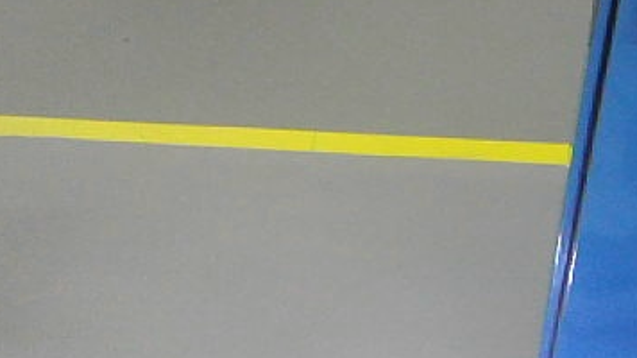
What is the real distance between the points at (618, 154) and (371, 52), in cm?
136.3
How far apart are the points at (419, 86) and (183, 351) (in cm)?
74.0
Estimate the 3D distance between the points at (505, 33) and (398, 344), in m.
0.824
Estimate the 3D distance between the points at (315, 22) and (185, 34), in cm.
29.9
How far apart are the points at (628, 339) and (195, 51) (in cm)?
144.9
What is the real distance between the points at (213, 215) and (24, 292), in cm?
35.3
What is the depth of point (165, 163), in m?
1.726
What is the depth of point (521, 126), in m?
1.785
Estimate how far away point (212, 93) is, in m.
1.864
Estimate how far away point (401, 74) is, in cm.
187.5
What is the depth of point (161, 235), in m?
1.623
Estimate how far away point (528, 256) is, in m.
1.570
